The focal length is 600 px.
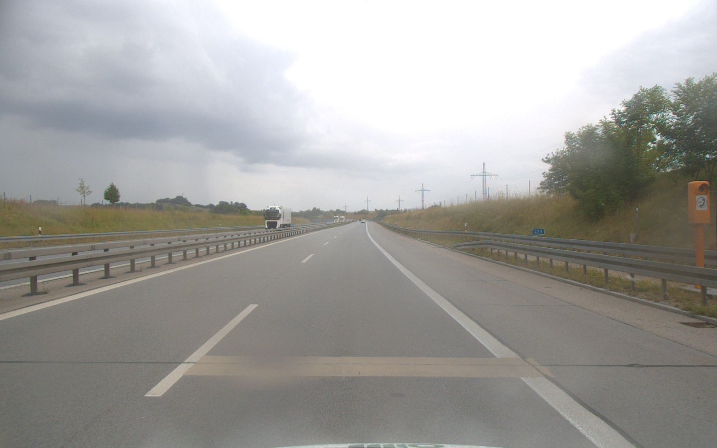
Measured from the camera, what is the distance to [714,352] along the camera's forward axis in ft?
24.0

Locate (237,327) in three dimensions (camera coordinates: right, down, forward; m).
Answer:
(-1.83, 1.48, 8.69)

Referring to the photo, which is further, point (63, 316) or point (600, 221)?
point (600, 221)

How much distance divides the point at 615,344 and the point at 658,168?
23066mm

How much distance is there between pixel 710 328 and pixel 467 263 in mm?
14463

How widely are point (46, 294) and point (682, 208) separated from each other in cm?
1919

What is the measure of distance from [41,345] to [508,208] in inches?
1465

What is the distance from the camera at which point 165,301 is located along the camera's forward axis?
1128 centimetres

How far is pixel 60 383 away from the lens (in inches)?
224

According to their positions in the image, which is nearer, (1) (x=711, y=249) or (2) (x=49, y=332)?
(2) (x=49, y=332)

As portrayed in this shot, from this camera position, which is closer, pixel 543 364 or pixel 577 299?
pixel 543 364

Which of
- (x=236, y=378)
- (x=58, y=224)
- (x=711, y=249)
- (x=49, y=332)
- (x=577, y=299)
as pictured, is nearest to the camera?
(x=236, y=378)

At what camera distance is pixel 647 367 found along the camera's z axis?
6.51 m

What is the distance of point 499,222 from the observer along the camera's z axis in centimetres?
4068

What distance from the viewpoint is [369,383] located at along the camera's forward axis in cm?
574

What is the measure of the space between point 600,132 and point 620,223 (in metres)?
7.38

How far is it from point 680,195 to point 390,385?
2114cm

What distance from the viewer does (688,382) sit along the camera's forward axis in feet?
19.4

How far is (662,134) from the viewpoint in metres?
22.7

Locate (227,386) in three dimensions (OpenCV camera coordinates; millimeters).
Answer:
(-1278, 1478, 5631)

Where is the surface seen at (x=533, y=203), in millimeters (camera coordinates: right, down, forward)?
(10938, -1056, 38918)

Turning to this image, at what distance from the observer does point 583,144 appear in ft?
98.7

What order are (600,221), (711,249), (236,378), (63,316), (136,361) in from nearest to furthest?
(236,378) → (136,361) → (63,316) → (711,249) → (600,221)
